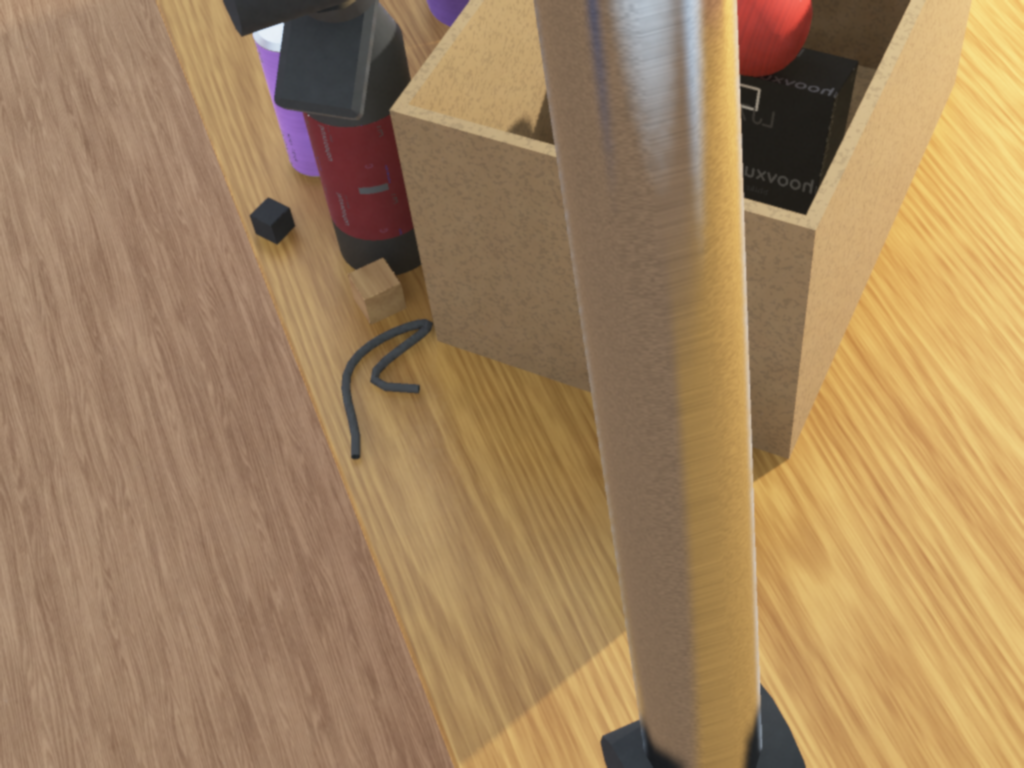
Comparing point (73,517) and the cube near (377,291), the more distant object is point (73,517).
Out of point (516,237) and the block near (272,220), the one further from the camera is the block near (272,220).
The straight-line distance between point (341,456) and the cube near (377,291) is 0.124 m.
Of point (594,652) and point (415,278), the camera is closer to point (594,652).
